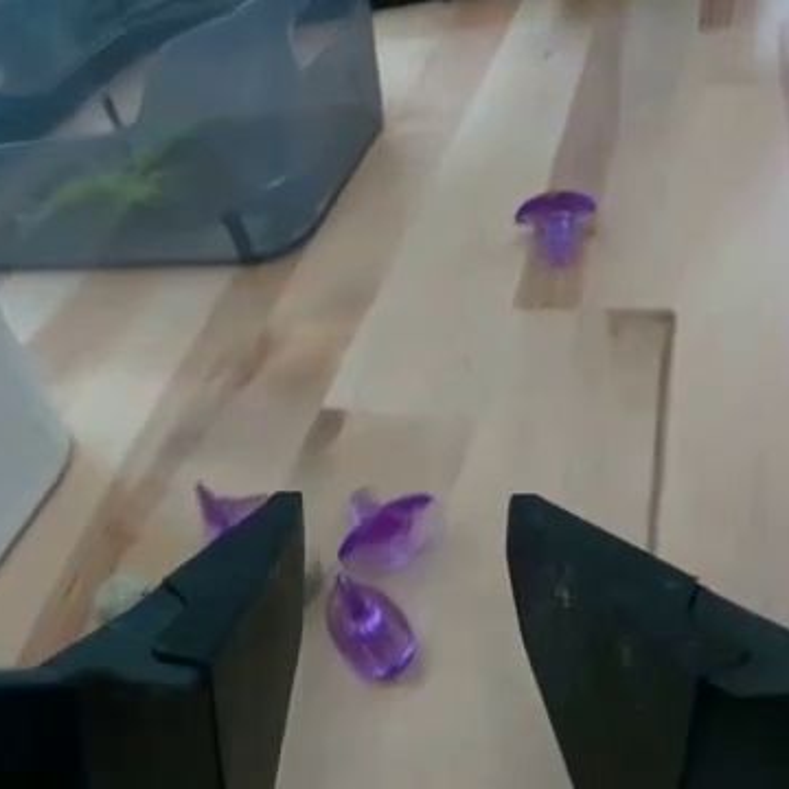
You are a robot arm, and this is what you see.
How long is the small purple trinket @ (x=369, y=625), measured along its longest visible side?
2.3 centimeters
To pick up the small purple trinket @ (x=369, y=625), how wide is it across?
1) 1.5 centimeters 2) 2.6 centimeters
1
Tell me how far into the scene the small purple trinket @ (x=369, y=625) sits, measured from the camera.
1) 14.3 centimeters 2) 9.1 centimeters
1
